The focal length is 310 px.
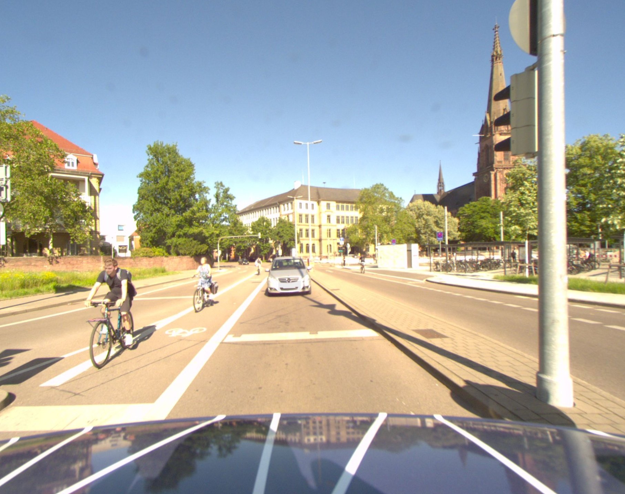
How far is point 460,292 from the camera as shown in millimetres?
14376

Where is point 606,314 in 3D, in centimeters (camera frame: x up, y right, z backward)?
(-181, 770, -924)

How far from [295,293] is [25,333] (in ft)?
28.2

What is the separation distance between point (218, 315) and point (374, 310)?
4.61m

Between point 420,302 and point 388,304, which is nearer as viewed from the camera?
point 388,304

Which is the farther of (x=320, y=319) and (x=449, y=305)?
(x=449, y=305)

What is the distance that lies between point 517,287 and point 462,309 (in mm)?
8412

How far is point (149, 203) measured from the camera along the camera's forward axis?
5304 centimetres

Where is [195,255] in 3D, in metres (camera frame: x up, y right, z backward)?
(-1.48, -19.27, -49.14)

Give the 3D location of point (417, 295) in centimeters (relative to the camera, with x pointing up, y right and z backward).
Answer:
(-196, 411, -1304)

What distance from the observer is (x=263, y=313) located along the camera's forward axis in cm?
930

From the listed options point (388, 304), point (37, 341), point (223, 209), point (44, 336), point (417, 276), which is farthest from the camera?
point (223, 209)

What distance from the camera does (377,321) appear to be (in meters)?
7.36

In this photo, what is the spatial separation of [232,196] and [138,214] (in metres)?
30.5

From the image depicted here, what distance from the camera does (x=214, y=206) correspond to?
53096 mm

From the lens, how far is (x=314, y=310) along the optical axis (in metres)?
9.69

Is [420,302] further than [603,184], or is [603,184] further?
[603,184]

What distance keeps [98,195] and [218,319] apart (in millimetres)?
49583

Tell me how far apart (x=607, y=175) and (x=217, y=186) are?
50.1 m

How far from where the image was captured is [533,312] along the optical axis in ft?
30.4

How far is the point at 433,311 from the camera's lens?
30.1 ft

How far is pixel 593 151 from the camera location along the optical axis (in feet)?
186

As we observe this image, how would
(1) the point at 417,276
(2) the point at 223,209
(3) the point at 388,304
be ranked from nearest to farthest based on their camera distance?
(3) the point at 388,304 < (1) the point at 417,276 < (2) the point at 223,209
